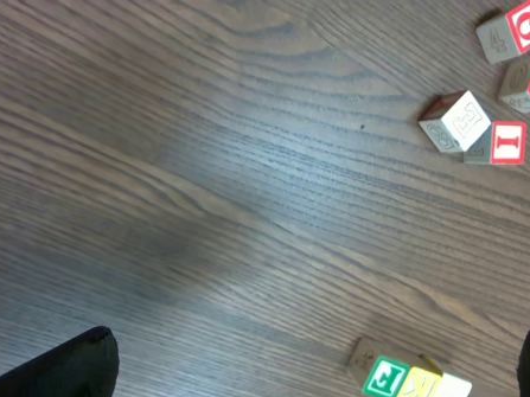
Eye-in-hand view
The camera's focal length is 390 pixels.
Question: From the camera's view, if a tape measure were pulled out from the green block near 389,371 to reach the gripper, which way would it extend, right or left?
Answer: left

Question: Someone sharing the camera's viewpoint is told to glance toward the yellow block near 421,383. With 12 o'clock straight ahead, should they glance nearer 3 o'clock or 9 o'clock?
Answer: 3 o'clock

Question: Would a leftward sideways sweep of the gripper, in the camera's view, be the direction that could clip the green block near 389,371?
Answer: no

